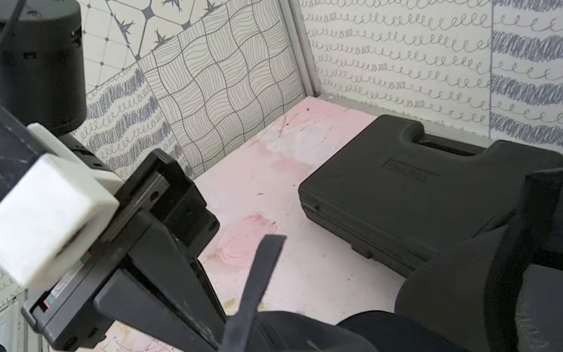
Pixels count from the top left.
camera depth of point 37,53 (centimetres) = 16
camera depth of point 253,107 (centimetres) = 86
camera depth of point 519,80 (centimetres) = 55
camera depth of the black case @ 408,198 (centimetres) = 47
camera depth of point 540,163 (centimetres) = 46
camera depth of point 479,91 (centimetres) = 60
